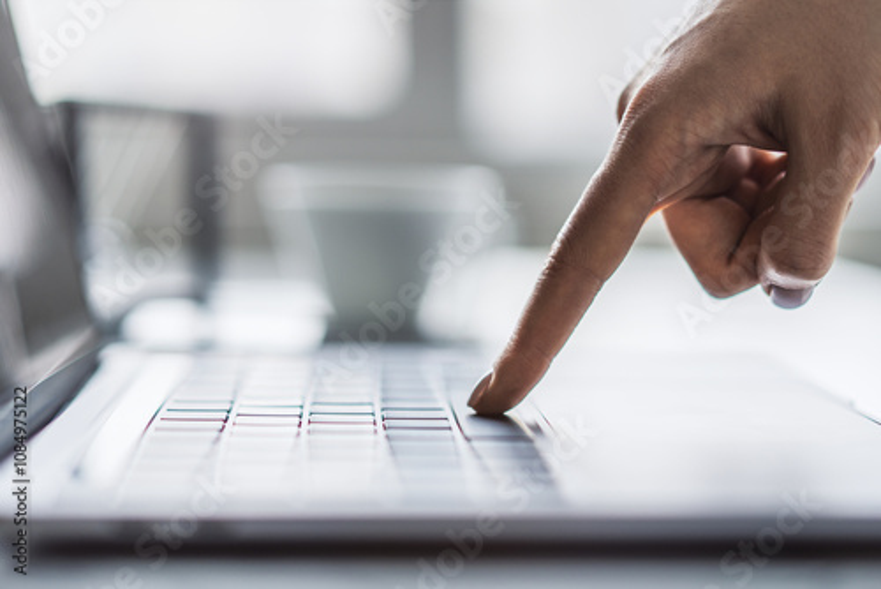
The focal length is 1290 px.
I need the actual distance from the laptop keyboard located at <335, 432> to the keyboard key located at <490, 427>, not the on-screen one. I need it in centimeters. Somewhere around 4.1 centimetres.
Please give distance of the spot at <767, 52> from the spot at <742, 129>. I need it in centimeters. About 2.2 centimetres apart.
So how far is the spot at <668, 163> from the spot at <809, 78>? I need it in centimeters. Approximately 4.3 centimetres.
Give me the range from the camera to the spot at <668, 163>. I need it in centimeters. 35.4 centimetres, roughly.
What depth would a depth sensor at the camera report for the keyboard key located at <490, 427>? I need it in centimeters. 33.4 centimetres or so.
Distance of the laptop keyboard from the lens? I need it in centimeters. 32.3 centimetres from the camera.
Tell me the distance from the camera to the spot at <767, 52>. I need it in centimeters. Around 34.1 centimetres.
